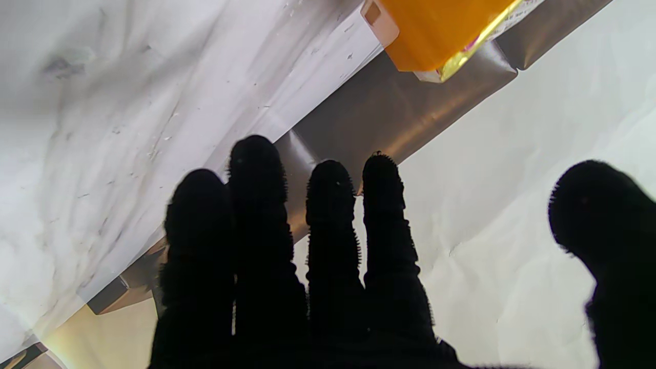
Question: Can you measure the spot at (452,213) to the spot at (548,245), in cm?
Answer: 18.5 cm

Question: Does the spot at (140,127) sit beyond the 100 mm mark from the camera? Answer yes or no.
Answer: Yes

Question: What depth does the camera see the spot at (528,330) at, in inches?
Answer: 20.4 in

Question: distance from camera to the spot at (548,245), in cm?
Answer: 51.2 cm

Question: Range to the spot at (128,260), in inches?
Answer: 20.0 in

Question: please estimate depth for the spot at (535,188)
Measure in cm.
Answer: 51.2 cm

